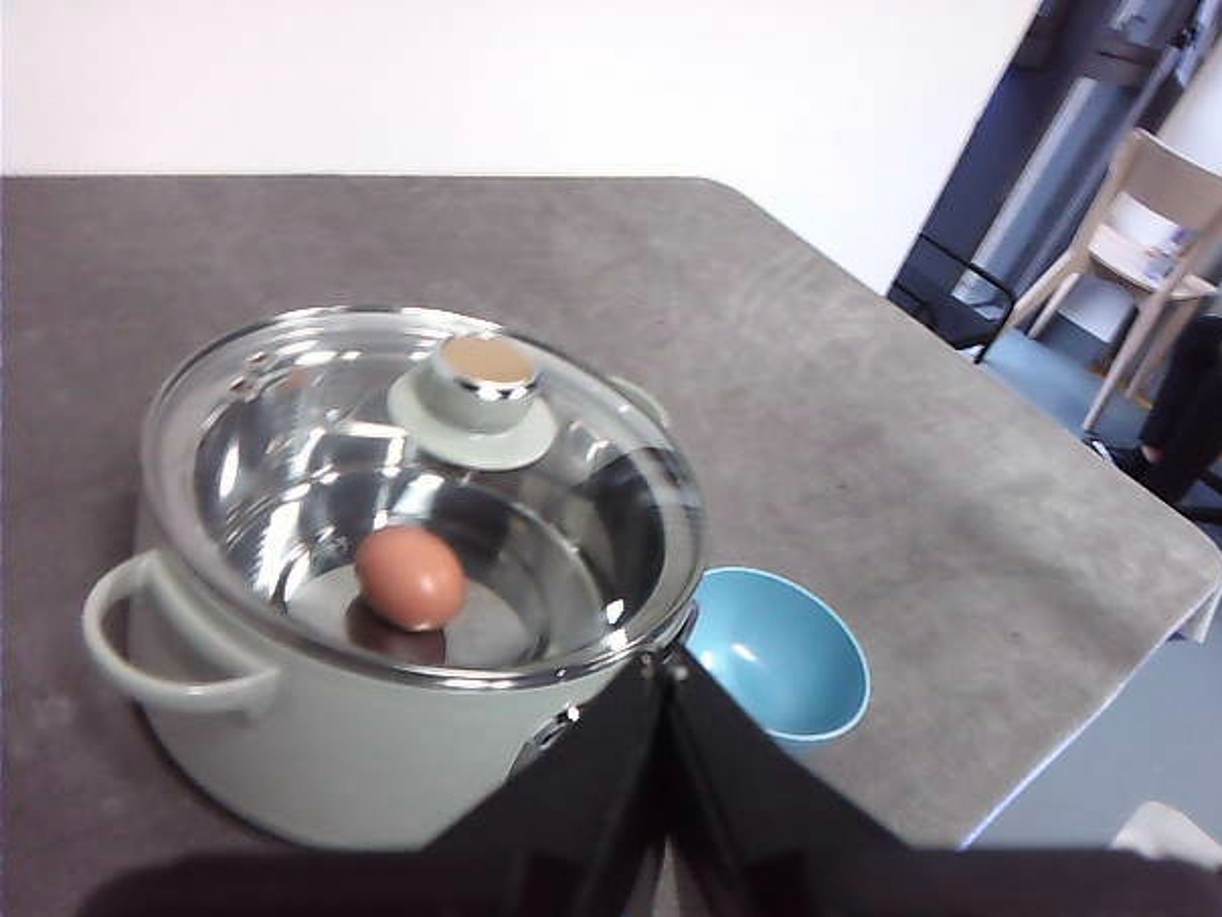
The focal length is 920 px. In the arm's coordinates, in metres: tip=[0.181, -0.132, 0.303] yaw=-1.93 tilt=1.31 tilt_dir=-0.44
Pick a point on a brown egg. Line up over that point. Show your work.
Brown egg: pixel (411, 575)
Going straight down, the gripper lands: below the picture
Offset right in the picture ≈ -0.055 m
Offset up in the picture ≈ 0.221 m
Picture right, in the arm's axes = (cos(yaw), sin(yaw)) = (cos(-1.93), sin(-1.93)) = (-0.352, -0.936)
Picture up, in the arm's axes = (-sin(yaw), cos(yaw)) = (0.936, -0.352)
Move = offset right × picture right + offset up × picture up = -0.055 × (-0.352, -0.936) + 0.221 × (0.936, -0.352) = (0.226, -0.026) m
Target = tip + move = (0.181, -0.132) + (0.226, -0.026) = (0.407, -0.158) m
Distance to move = √(0.226² + (-0.026)²) = 0.227 m
Already lined up (within 0.02 m)? 0.227 ≥ 0.02, so no
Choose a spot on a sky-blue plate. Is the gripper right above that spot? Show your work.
Sky-blue plate: pixel (775, 650)
Going straight down, the gripper lands: below the picture
Offset right in the picture ≈ 0.155 m
Offset up in the picture ≈ 0.292 m
Picture right, in the arm's axes = (cos(yaw), sin(yaw)) = (cos(-1.93), sin(-1.93)) = (-0.352, -0.936)
Picture up, in the arm's axes = (-sin(yaw), cos(yaw)) = (0.936, -0.352)
Move = offset right × picture right + offset up × picture up = 0.155 × (-0.352, -0.936) + 0.292 × (0.936, -0.352) = (0.219, -0.248) m
Target = tip + move = (0.181, -0.132) + (0.219, -0.248) = (0.400, -0.380) m
Distance to move = √(0.219² + (-0.248)²) = 0.331 m
Lined up (within 0.02 m)? 0.331 ≥ 0.02, so no
